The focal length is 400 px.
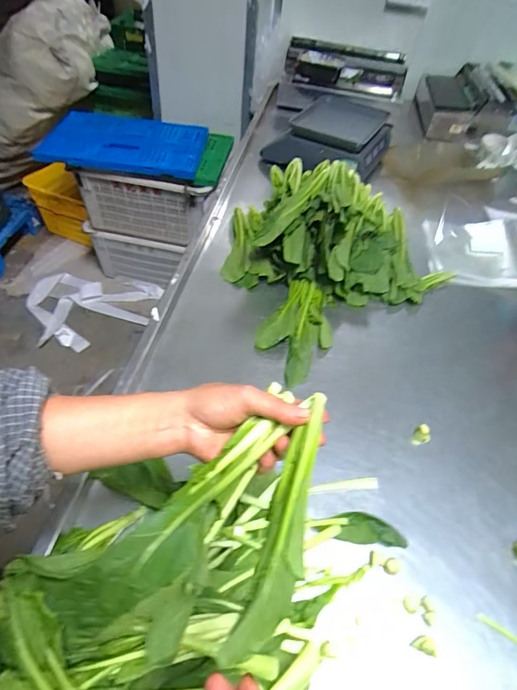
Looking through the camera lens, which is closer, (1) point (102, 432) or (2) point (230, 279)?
(1) point (102, 432)

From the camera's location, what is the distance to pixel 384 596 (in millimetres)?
517

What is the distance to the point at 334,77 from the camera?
1533 mm

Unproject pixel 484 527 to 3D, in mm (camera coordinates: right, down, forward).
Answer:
(329, 265, 584)

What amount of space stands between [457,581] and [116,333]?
162.5 cm

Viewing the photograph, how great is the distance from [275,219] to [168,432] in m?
0.618

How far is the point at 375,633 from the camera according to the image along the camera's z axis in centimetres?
49.3

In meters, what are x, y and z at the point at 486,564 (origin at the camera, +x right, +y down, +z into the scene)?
(0.313, 0.302, 0.552)

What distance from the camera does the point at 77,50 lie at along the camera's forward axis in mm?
1961

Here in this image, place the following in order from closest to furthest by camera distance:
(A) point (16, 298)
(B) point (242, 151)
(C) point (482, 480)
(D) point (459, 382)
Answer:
(C) point (482, 480)
(D) point (459, 382)
(B) point (242, 151)
(A) point (16, 298)

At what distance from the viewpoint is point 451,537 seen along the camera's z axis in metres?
0.573

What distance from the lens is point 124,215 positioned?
176.0cm

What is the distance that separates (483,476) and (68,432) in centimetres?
60.4

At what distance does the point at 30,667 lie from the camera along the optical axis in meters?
0.324

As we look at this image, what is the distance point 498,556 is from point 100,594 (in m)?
0.550

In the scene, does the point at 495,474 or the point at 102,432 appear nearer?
the point at 102,432

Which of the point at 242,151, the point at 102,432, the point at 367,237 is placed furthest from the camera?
the point at 242,151

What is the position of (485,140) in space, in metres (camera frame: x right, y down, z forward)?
(0.808, -0.728, 1.432)

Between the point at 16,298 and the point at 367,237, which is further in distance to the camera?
the point at 16,298

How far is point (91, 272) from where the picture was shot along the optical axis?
6.861 feet

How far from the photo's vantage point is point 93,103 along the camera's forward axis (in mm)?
2186

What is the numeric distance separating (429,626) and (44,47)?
2517mm

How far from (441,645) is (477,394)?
16.15 inches
